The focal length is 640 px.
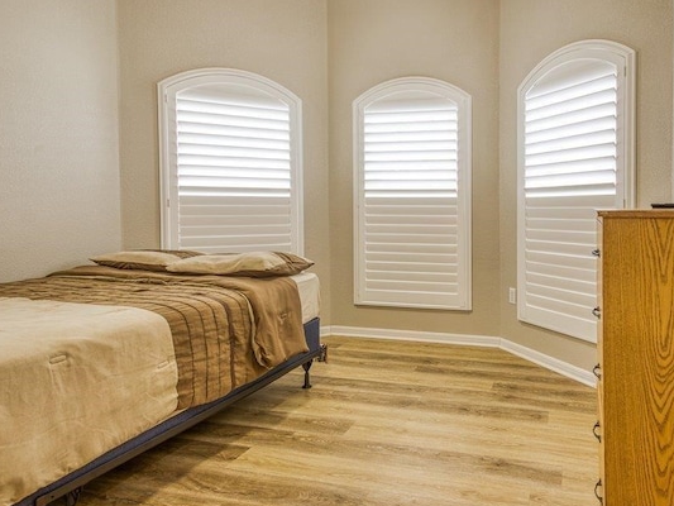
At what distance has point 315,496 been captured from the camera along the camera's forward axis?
7.71 ft

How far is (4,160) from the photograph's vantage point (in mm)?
3546

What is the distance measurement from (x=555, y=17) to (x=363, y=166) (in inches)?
70.8

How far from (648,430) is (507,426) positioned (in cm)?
147

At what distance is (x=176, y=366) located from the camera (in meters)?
2.48

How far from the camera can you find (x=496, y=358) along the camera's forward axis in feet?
14.7

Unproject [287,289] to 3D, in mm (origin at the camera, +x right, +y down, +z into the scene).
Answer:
(-261, 192, 3391)

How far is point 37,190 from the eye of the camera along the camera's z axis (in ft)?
12.3

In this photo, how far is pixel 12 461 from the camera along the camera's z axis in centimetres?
172

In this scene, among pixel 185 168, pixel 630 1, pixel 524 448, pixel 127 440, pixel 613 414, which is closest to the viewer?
pixel 613 414

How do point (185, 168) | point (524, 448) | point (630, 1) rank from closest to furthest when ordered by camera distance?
point (524, 448) < point (630, 1) < point (185, 168)

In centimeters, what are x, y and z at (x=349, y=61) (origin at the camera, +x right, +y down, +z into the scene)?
(10, -154, 514)

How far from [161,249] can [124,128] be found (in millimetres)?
892

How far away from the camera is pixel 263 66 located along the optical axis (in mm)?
4884

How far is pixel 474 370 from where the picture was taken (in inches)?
164

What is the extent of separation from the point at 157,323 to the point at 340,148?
3.08 meters

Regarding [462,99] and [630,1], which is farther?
[462,99]

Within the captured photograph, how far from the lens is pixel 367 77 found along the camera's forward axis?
5.08 m

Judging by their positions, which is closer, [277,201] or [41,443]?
[41,443]

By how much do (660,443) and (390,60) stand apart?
3.96 meters

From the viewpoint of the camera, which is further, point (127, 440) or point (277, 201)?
point (277, 201)

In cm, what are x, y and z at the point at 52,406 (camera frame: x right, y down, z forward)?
(-82, 44, 186)

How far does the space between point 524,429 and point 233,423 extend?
1.43m
